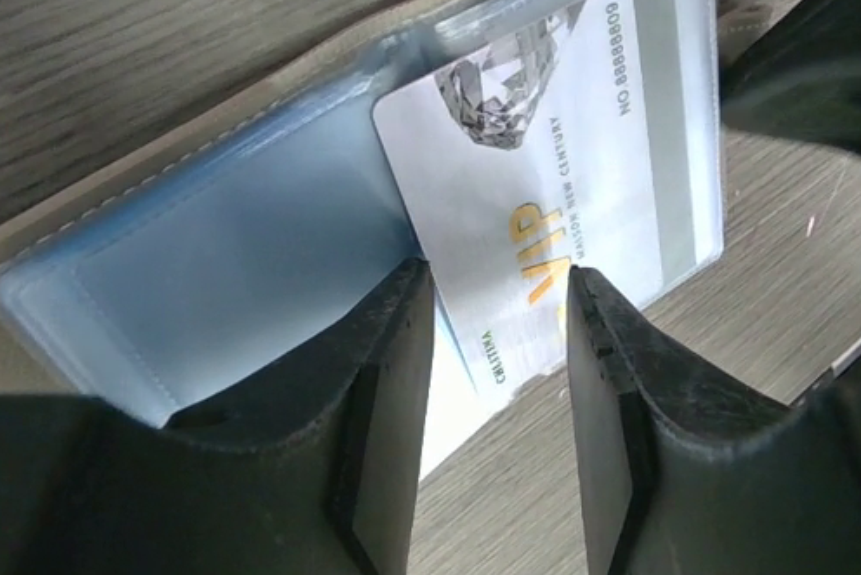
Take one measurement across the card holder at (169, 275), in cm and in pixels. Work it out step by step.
Physical size ≈ 4.1 cm
Opposite edges: (281, 70), (392, 266)
Apparent size = √((392 − 281)² + (266 − 70)²) = 225 px
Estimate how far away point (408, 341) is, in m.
0.11
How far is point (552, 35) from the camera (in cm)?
13.5
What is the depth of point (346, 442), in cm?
7.1
